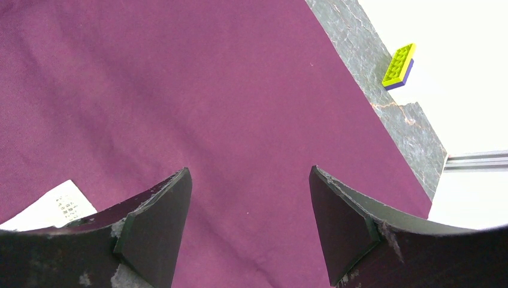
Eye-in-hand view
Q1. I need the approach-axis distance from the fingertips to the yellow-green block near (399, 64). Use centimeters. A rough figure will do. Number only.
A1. 31

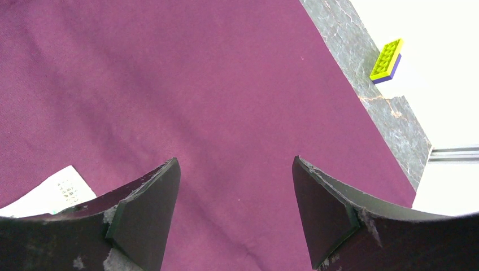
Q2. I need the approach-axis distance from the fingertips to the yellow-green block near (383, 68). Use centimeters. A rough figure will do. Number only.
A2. 28

